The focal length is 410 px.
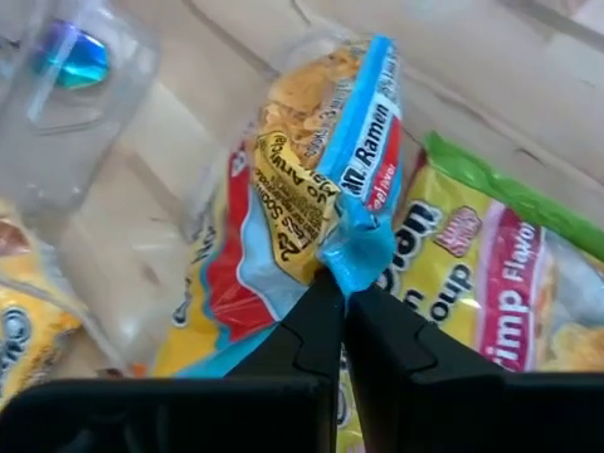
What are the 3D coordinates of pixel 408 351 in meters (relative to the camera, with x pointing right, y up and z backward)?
(0.017, -0.020, -0.066)

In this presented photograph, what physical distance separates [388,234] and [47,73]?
0.308 m

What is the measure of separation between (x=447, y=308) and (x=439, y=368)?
0.266ft

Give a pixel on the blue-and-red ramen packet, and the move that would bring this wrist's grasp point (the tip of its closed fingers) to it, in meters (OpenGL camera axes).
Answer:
[312,214], offset (-0.010, 0.021, 0.003)

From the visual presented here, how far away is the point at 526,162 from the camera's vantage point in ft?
0.563

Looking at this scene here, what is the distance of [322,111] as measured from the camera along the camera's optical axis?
12.6 cm

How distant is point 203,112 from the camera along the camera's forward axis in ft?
0.798

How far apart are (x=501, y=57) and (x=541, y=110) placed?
0.030 metres

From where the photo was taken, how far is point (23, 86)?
1.027ft

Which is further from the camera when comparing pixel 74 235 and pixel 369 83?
pixel 74 235

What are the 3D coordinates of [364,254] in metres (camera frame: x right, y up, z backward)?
(0.016, -0.007, -0.103)

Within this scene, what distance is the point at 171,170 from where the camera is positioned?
25.1cm

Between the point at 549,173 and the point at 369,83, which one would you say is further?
the point at 549,173

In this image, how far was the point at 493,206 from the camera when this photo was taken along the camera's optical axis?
143 mm

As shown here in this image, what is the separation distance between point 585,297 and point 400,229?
63 mm

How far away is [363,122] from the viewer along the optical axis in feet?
0.396

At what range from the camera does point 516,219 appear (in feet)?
0.460

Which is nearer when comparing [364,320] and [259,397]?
[259,397]
